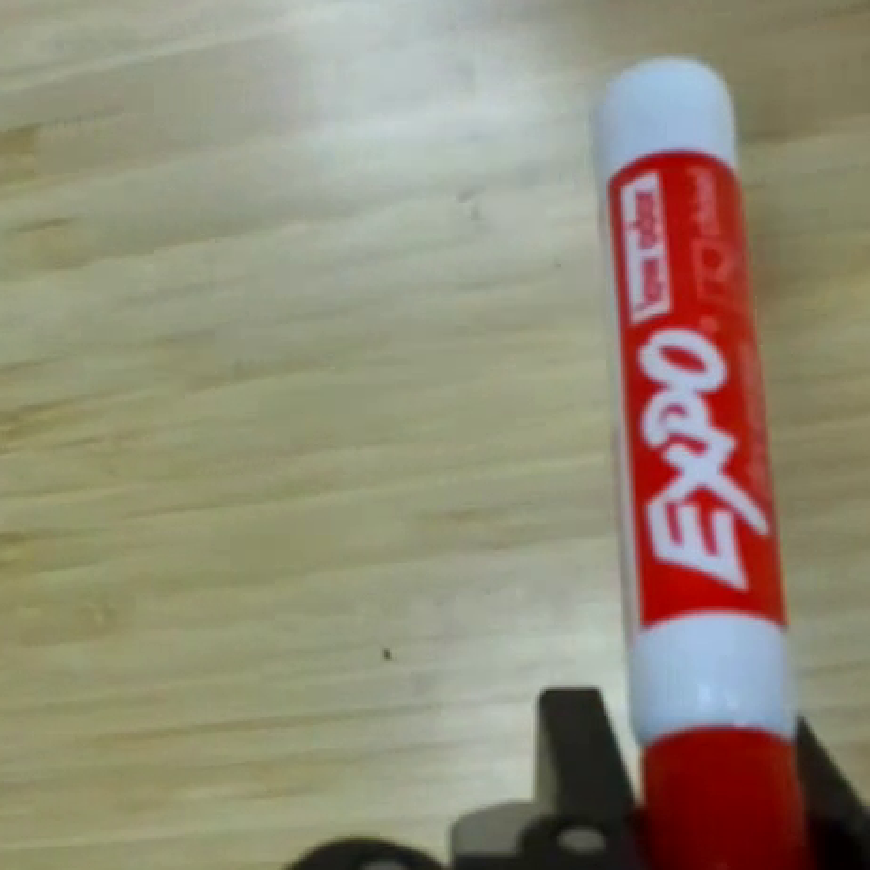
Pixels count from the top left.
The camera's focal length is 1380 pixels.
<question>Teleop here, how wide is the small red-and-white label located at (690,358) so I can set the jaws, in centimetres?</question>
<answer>1.6</answer>
